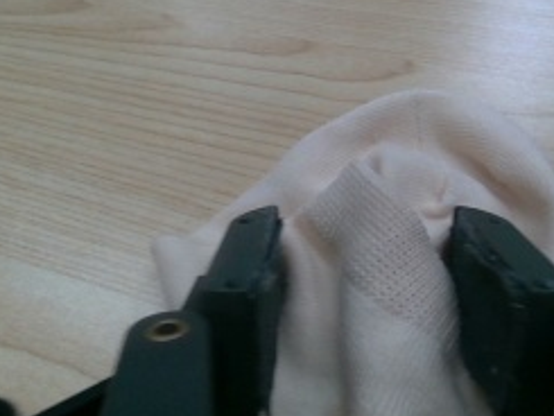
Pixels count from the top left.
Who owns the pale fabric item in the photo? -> Can't tell from the photo.
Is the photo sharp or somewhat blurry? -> The photo is somewhat blurry and soft in its details.
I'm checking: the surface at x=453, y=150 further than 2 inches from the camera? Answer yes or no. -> Yes
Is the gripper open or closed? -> The gripper is open, with its two fingers apart and fabric visible between them.
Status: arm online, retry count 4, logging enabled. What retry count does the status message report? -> The status message reports a retry count of 4.
